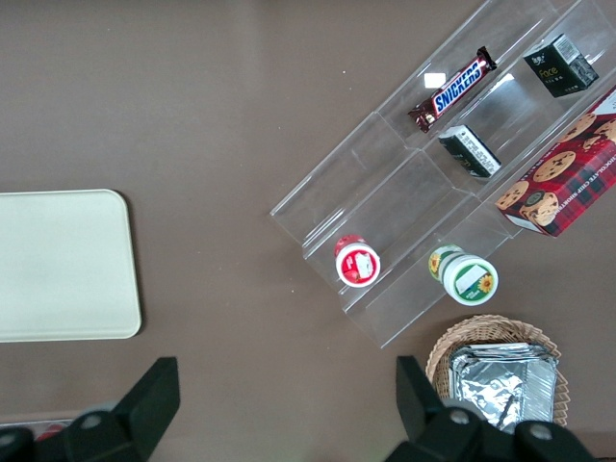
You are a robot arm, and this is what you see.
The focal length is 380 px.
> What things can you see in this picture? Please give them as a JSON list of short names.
["pale rectangular tray or board", "clear stepped shelf", "wrapped bar", "two small dark boxes", "red plaid box with cookies on it", "small container with red and white lid", "white container with sunflower design", "woven basket", "silver foil package", "black gripper parts"]
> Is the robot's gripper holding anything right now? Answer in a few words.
No, nothing
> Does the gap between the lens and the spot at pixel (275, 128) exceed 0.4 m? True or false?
true
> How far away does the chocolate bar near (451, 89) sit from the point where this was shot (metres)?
approximately 0.487 m
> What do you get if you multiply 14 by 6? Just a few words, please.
84
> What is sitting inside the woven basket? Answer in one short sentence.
A silver foil-wrapped package is in the woven basket.
